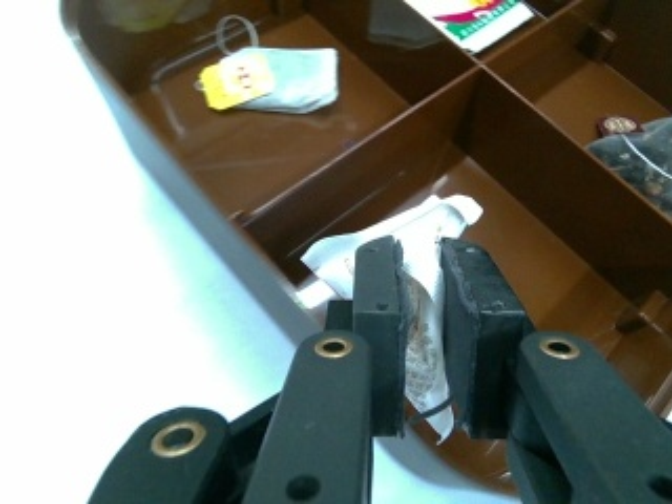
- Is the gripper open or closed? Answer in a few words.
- Mostly closed, on a white packet
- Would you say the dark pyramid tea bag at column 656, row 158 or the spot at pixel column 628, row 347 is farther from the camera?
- the dark pyramid tea bag at column 656, row 158
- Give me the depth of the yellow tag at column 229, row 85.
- 230 mm
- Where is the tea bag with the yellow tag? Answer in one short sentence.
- It is inside a compartment of the brown tray.
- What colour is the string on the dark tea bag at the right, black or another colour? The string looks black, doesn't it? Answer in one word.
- White
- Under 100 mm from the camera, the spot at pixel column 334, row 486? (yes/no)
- yes
